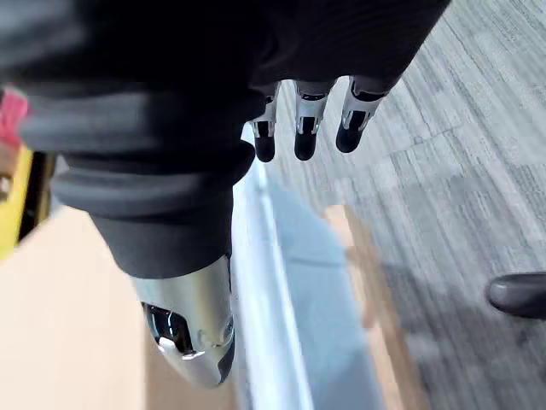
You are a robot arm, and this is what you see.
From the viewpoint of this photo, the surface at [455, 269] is fifty centimetres away.
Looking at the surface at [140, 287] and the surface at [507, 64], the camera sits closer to the surface at [140, 287].
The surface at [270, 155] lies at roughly sixteen centimetres from the camera.
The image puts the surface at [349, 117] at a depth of fourteen centimetres.
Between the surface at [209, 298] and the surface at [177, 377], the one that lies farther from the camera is the surface at [177, 377].
